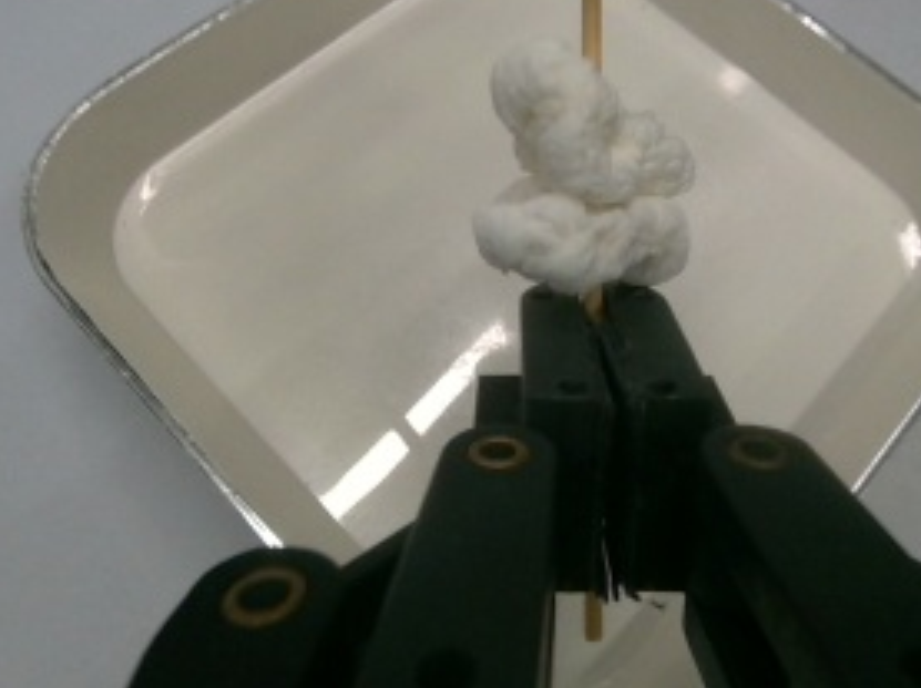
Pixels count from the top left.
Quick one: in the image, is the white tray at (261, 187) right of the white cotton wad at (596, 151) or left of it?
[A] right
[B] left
B
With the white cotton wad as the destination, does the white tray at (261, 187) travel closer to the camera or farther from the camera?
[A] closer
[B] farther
A
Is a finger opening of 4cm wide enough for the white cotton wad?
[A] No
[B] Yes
B
